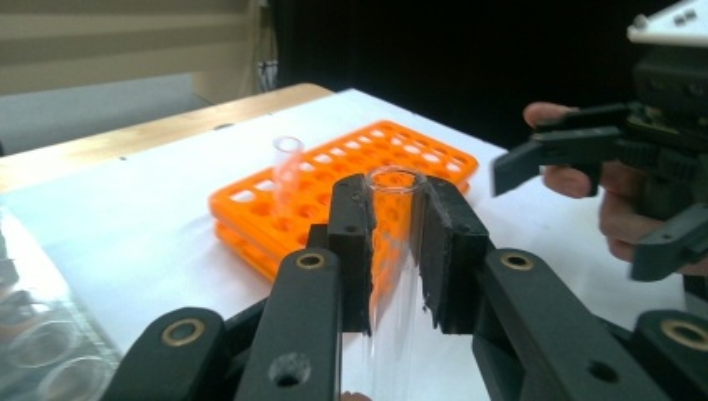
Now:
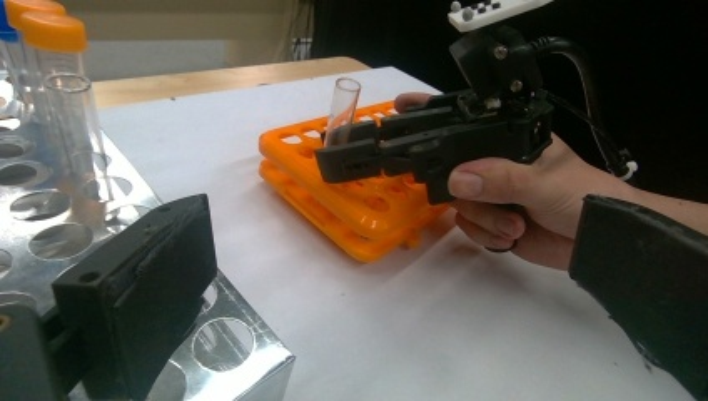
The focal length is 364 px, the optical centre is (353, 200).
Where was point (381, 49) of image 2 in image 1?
[344, 68]
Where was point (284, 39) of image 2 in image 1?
[250, 65]
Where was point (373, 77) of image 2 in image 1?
[336, 104]
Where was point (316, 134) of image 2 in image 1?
[269, 186]
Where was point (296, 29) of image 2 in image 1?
[260, 55]
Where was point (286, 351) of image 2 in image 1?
out of view
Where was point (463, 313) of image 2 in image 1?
[440, 360]
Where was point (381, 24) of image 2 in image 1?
[344, 41]
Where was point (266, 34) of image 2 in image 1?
[231, 62]
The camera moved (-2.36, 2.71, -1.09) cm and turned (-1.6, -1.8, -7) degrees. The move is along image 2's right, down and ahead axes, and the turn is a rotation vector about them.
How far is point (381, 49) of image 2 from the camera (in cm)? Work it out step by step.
In image 1: (344, 68)
Lens distortion: small
Corrected for the turn = (344, 68) rotated by (1.6, 1.8, 7) degrees = (372, 57)
Parallax in x = 372 − 381 = -9 px, too small to triangulate
Depth ≈ 140.5 cm
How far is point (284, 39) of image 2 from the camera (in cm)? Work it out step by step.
In image 1: (250, 65)
Lens distortion: small
Corrected for the turn = (250, 65) rotated by (1.6, 1.8, 7) degrees = (279, 43)
Parallax in x = 279 − 284 = -5 px, too small to triangulate
Depth ≈ 180.3 cm
